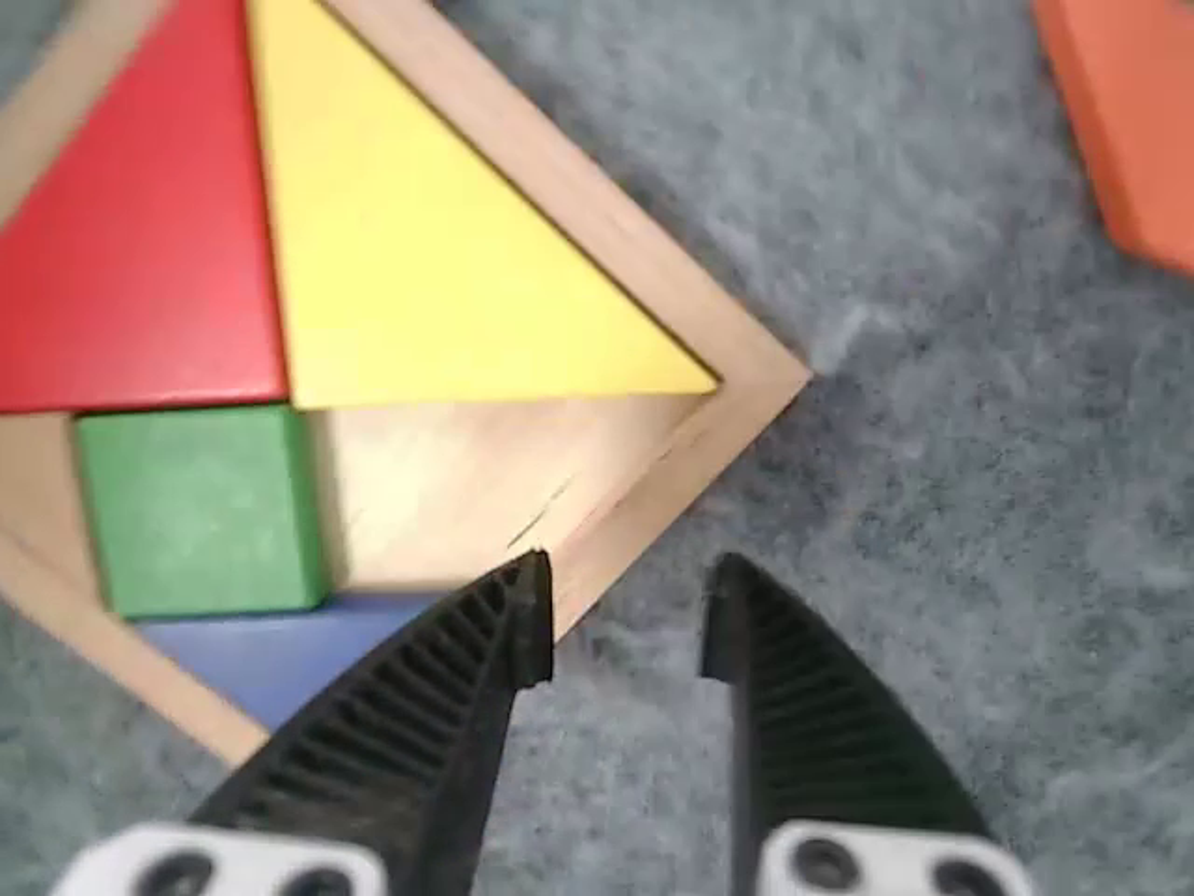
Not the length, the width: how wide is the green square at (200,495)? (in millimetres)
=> It measures about 39 millimetres.
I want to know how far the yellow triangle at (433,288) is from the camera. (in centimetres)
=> About 13.9 centimetres.
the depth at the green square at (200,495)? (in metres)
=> I'd say 0.146 metres.
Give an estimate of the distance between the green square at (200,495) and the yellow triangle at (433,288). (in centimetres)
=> roughly 5.4 centimetres
